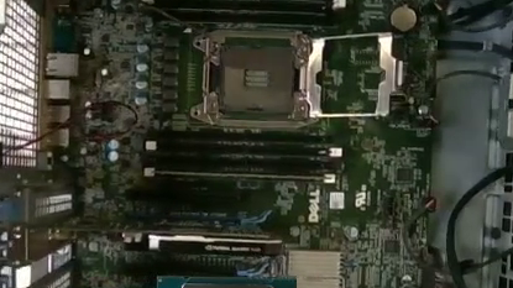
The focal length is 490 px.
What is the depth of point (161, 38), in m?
0.39
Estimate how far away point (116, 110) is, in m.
0.39
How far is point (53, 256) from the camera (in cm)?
34.6
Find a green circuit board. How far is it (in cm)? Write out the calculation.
Pixel: (349, 211)
Endpoints: (73, 173), (429, 158)
Size in pixels = sqrt((429 - 73)^2 + (173 - 158)^2) = 356 px
Real size: about 28.8 cm
Depth = focal length * real size / size in pixels = 490 * 28.8 / 356 = 39.6 cm
